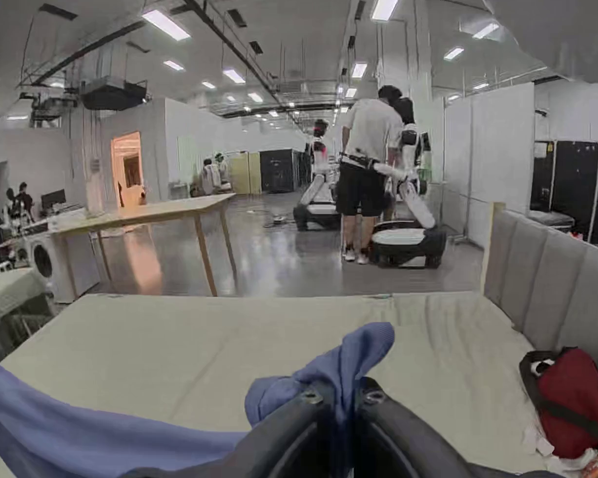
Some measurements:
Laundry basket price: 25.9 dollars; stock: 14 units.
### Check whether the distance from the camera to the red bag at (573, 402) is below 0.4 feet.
nope

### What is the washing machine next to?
The washing machine is next to a long wooden-legged table.

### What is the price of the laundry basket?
The laundry basket costs 25.9 dollars.

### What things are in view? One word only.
Robots

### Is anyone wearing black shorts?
Yes, a standing person is wearing black shorts.

